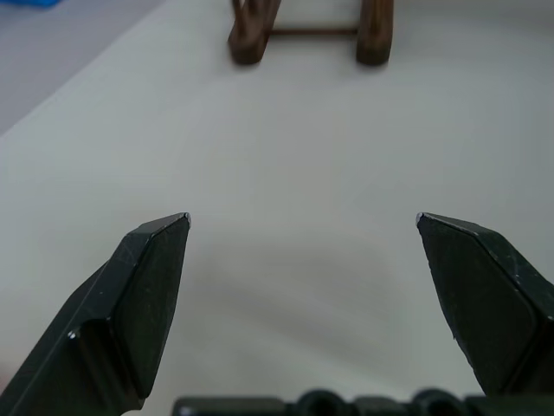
[request] I need to know: is the spot at (x=370, y=47) nearer the camera than the spot at (x=57, y=315) is? (yes/no)
[reply] No
[request] Does the spot at (x=143, y=287) sit beyond the 0.11 meters mark from the camera? (yes/no)
[reply] No
[request] Is the spot at (x=525, y=289) located more distant from the camera compared to the spot at (x=37, y=105)? (yes/no)
[reply] No
[request] Find the distance between the spot at (x=263, y=28) and the camera.
[reply] The distance from the camera to the spot at (x=263, y=28) is 0.273 meters.
[request] Please estimate how far the spot at (x=263, y=28) lies from the spot at (x=45, y=337).
[reply] Between the spot at (x=263, y=28) and the spot at (x=45, y=337), the distance is 0.274 meters.
[request] Please determine how far apart the spot at (x=57, y=315) and the spot at (x=525, y=289) are.
[reply] The estimated distance from the spot at (x=525, y=289) to the spot at (x=57, y=315) is 0.086 meters.
[request] For this image, determine the depth of the spot at (x=45, y=337).
[reply] From the lens, the spot at (x=45, y=337) is about 0.058 meters away.
